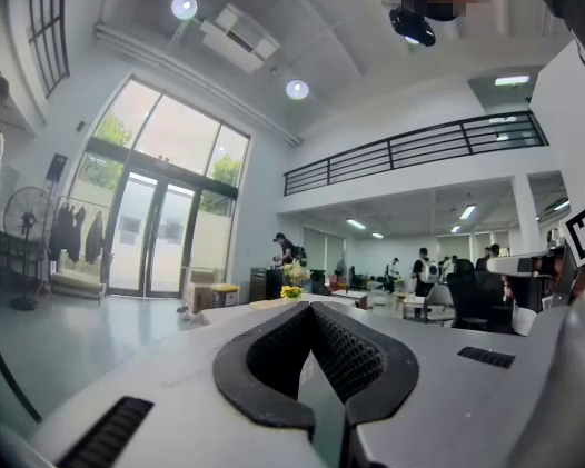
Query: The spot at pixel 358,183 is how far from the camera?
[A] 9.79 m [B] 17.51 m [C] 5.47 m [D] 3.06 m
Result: D
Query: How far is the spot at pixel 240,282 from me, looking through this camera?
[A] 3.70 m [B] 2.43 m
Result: A
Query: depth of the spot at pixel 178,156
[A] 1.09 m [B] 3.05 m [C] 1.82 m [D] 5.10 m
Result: B
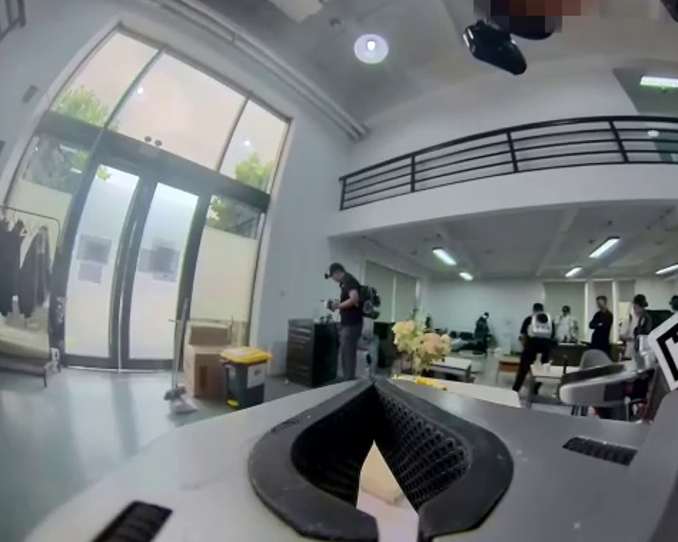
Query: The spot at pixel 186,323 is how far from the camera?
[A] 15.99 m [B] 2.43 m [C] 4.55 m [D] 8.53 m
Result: B
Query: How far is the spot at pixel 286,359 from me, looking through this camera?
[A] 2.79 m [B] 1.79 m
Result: A
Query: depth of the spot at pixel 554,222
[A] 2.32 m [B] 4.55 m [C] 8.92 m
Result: A
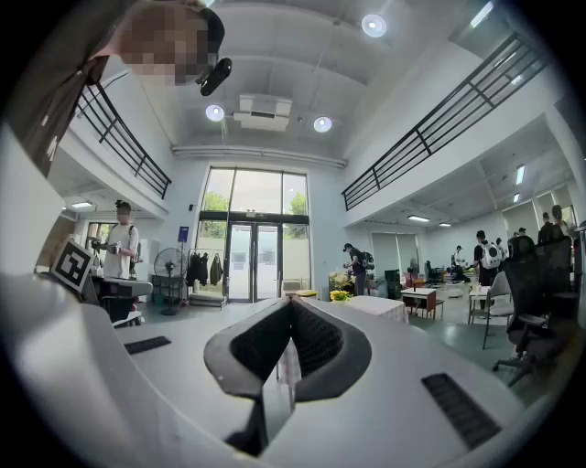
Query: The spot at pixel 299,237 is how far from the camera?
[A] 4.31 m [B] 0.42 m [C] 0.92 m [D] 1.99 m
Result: A
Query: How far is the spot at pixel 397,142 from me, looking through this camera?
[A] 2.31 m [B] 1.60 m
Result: A
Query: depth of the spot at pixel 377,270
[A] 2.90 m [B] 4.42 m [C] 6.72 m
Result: B
